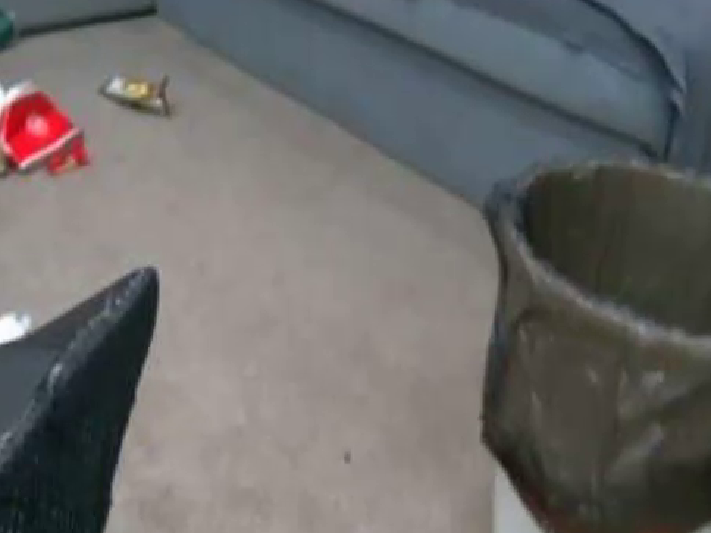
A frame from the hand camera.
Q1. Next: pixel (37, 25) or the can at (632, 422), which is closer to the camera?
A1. The can at (632, 422), by the look of it.

